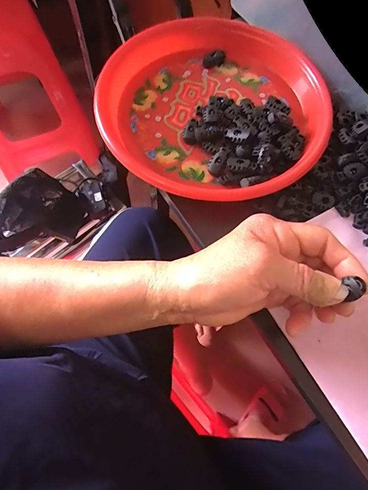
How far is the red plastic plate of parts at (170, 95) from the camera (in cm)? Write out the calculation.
Edges: (93, 108), (332, 108)
True size ≈ 25.4 cm
Size in the image = 332 - 93 = 239 px
Focal length ≈ 320 px
Depth = focal length × true size / size in the image = 320 × 25.4 / 239 = 34.0 cm
